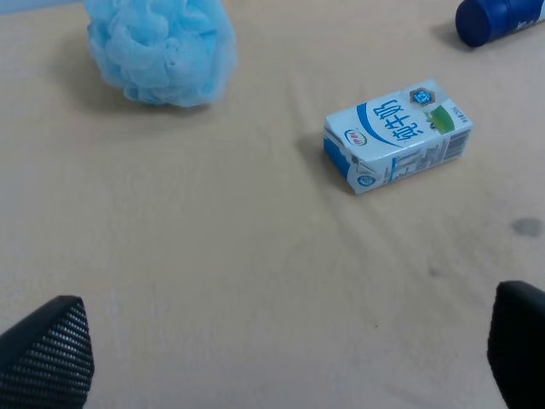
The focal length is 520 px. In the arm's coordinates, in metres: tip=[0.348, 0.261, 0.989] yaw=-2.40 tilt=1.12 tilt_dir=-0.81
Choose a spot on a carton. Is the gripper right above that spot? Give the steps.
Carton: pixel (396, 136)
Spot straight below the gripper: below the picture
Error right in the picture: about 0.090 m
Error up in the picture: about 0.264 m
Picture right, in the arm's axes = (cos(yaw), sin(yaw)) = (cos(-2.40), sin(-2.40)) = (-0.737, -0.675)
Picture up, in the arm's axes = (-sin(yaw), cos(yaw)) = (0.675, -0.737)
Move = error right * picture right + error up * picture up = 0.090 * (-0.737, -0.675) + 0.264 * (0.675, -0.737) = (0.112, -0.255) m
Target = tip + move = (0.348, 0.261) + (0.112, -0.255) = (0.460, 0.006) m
Distance to move = sqrt(0.112^2 + (-0.255)^2) = 0.279 m
Lined up (within 0.02 m)? 0.279 >= 0.02, so no
